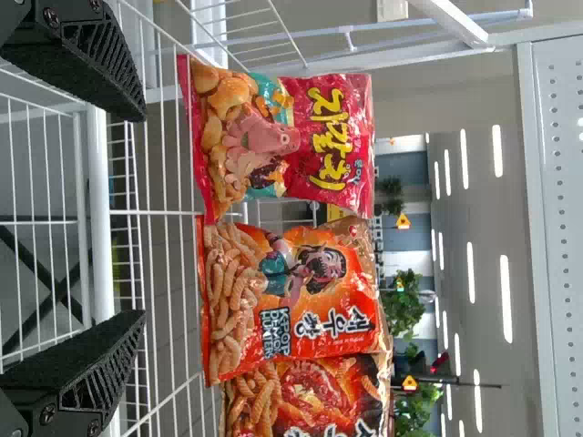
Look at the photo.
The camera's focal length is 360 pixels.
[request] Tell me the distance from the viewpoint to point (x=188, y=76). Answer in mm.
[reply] 367 mm
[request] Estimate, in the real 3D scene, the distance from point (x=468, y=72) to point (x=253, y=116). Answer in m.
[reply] 1.287 m
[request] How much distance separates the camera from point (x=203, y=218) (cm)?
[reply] 38.3 cm
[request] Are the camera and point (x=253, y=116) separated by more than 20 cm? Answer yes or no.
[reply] yes
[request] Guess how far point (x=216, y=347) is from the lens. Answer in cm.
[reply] 34.9 cm
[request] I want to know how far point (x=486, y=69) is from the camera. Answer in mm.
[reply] 1323 mm
